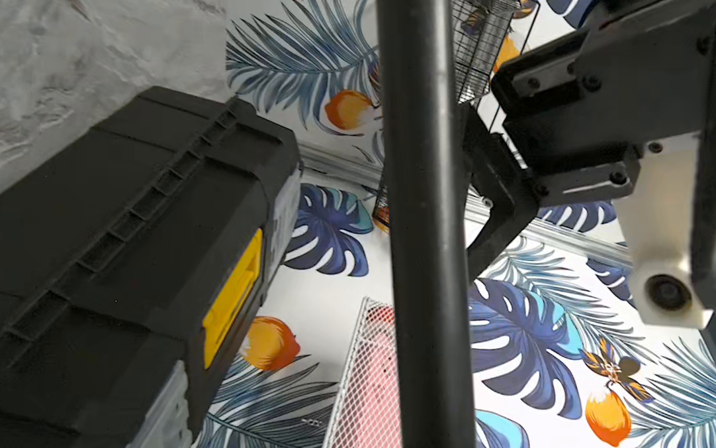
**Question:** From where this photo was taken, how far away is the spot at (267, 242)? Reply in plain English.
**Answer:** Somewhere near 0.532 m.

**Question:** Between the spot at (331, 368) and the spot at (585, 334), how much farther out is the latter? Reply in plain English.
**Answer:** Roughly 0.099 m.

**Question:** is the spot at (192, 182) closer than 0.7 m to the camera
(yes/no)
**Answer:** yes

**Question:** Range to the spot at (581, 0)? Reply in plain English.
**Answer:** Maybe 0.627 m.

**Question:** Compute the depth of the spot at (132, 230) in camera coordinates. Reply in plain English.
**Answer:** Estimated at 0.406 m.

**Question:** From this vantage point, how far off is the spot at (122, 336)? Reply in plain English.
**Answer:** The depth is 0.344 m.

